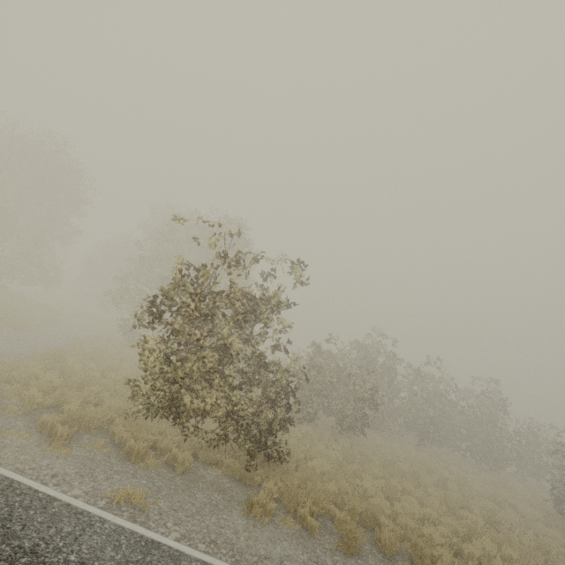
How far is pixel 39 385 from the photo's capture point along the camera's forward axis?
7.82m

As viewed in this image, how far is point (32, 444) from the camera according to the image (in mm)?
6129

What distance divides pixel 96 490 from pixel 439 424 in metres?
24.6

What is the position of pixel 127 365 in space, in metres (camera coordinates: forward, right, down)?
(14.69, -8.06, 4.29)

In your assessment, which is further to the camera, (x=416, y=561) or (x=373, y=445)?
(x=373, y=445)

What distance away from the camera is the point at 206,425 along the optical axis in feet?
34.0

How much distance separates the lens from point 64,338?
58.5 feet

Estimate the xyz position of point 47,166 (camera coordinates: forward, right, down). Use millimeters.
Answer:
(23797, -19818, -9779)

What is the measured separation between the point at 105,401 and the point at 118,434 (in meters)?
2.85

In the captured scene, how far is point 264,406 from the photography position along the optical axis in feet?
28.0

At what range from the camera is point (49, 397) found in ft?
26.6

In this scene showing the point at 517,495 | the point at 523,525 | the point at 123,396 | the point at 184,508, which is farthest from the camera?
the point at 517,495

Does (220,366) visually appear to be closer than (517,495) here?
Yes

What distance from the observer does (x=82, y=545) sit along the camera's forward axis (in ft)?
13.1

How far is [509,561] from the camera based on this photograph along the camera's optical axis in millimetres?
8367

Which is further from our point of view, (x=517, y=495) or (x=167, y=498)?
(x=517, y=495)

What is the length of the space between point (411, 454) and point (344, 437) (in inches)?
255

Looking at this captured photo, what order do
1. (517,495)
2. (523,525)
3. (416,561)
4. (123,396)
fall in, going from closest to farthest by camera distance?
1. (416,561)
2. (123,396)
3. (523,525)
4. (517,495)

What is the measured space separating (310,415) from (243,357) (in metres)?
10.5

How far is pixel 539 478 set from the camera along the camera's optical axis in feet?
73.4

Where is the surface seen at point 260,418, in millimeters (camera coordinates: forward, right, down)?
(8109, -621, 3915)

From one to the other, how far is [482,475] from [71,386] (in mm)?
25003

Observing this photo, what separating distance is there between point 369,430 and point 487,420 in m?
9.89
